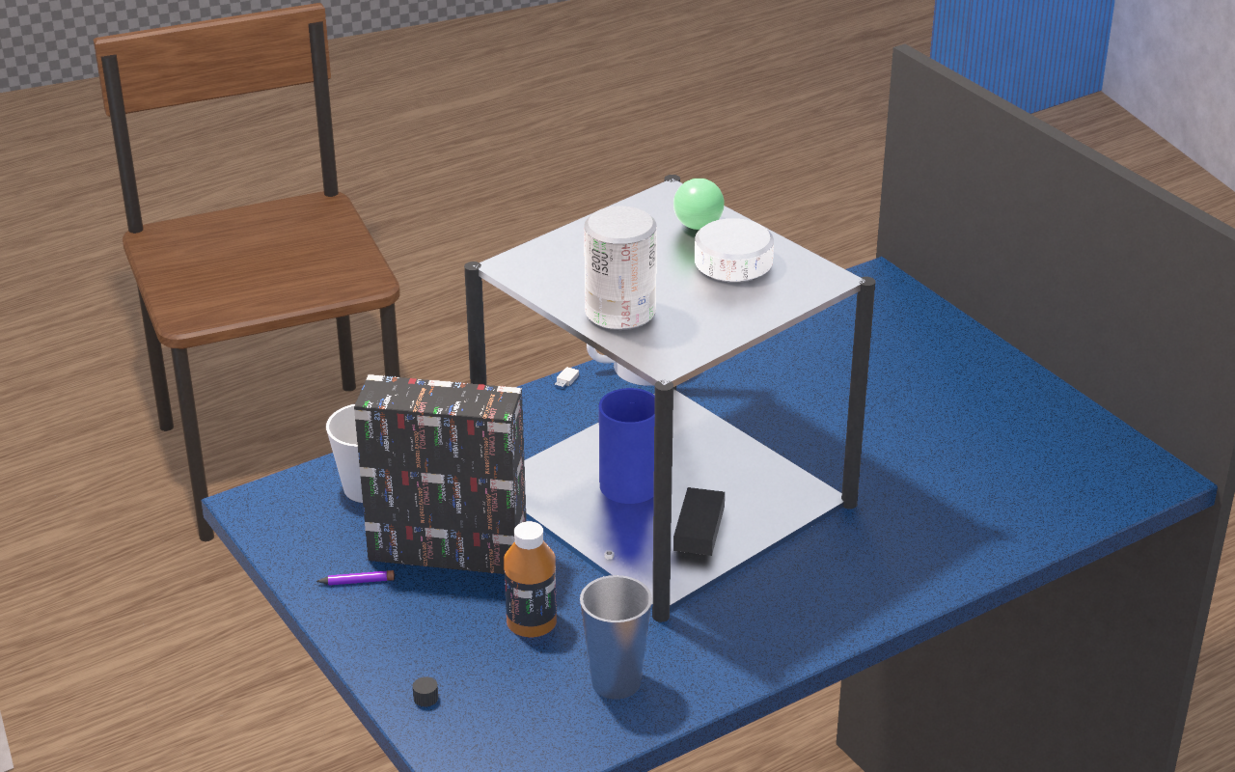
<question>Which is closer: the cup at column 616, row 633, the spot at column 263, row 418?
Options: the spot at column 263, row 418 | the cup at column 616, row 633</question>
<answer>the cup at column 616, row 633</answer>
<question>How far away does the ball at column 699, row 203 sit from the point where this was shot?
Options: 355cm | 223cm</question>
<answer>223cm</answer>
<question>Less than 500cm between the lens and the box at column 440, row 472?
Options: No | Yes</question>
<answer>Yes</answer>
